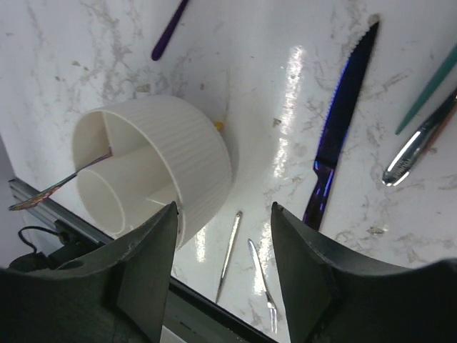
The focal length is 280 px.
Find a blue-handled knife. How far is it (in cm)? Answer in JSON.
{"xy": [345, 96], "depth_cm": 21.0}
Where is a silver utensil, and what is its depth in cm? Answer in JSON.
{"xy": [273, 312], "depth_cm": 35.7}
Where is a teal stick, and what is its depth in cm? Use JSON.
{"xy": [432, 88], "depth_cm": 17.8}
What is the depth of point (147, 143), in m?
0.27
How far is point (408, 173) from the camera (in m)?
0.21
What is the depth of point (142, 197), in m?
0.23
